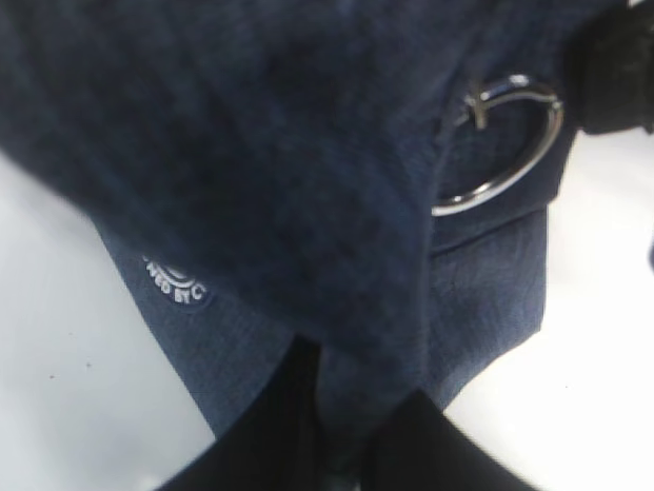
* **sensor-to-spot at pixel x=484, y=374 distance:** 21.6 cm.
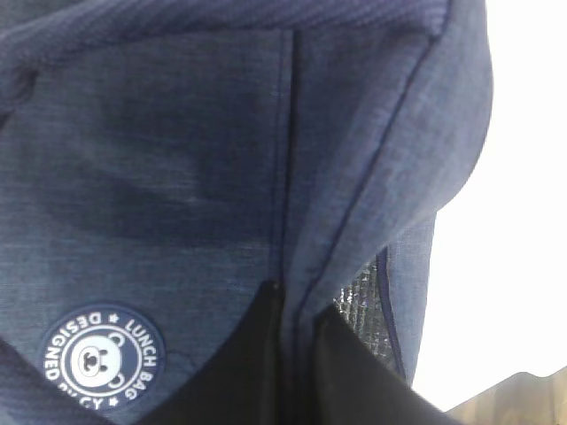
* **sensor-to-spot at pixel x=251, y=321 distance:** 9.4 cm.
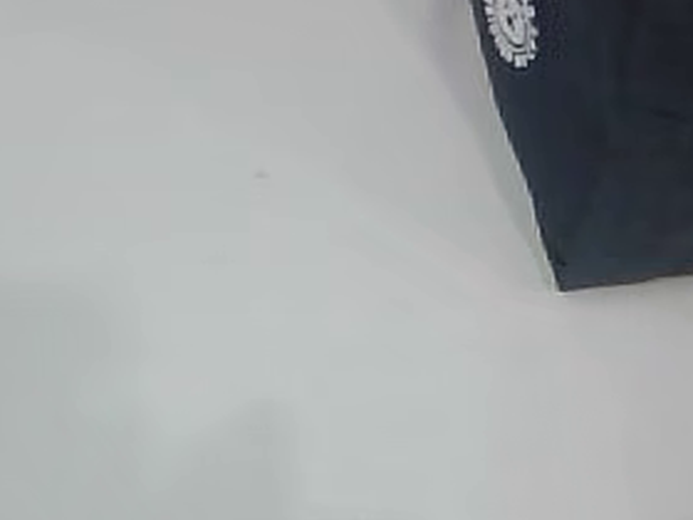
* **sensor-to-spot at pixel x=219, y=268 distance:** 46.8 cm.
